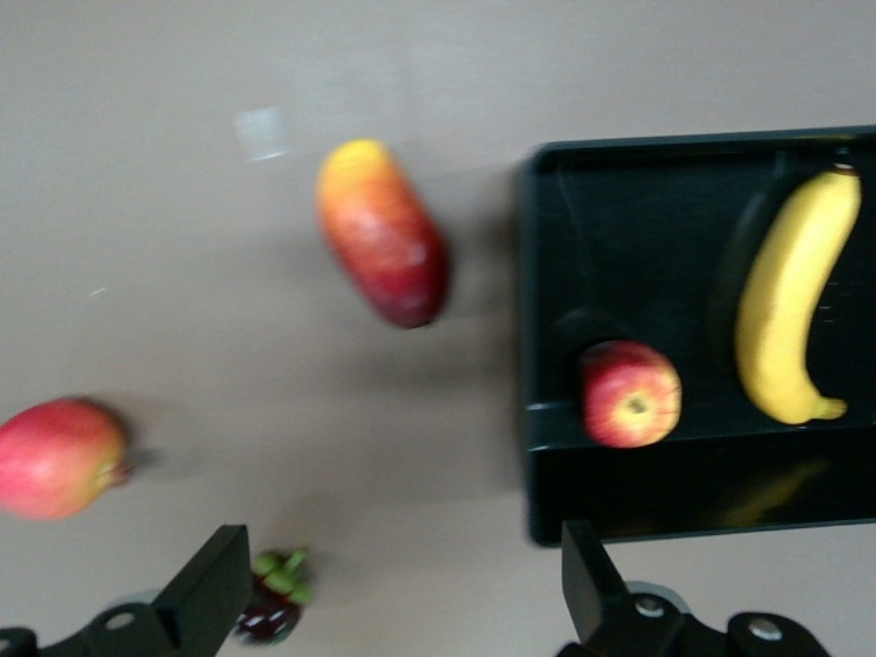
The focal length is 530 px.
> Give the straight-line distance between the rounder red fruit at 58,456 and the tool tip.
My estimate: 29.7 cm.
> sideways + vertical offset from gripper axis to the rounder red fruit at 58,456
The gripper should go 23.9 cm to the left and 3.2 cm down.
